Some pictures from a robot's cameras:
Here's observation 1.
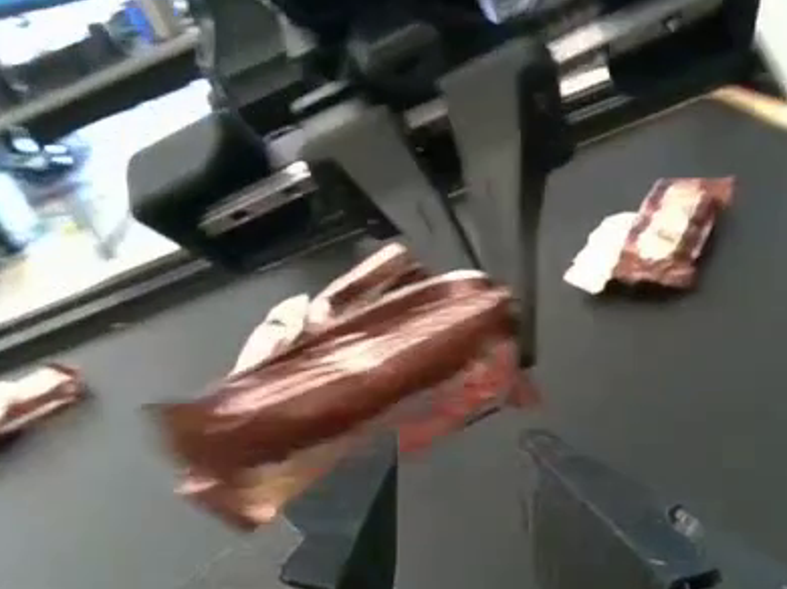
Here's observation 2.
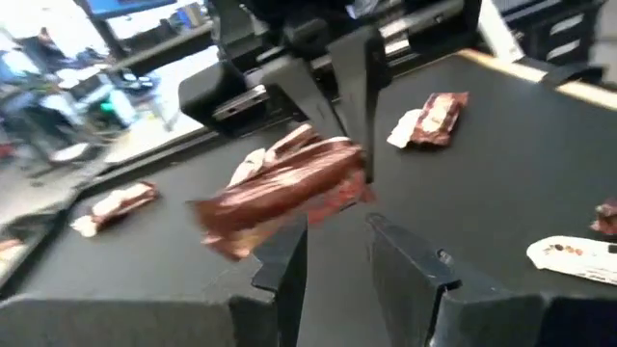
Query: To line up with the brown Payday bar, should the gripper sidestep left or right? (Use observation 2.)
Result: left
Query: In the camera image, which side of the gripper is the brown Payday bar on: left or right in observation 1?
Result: left
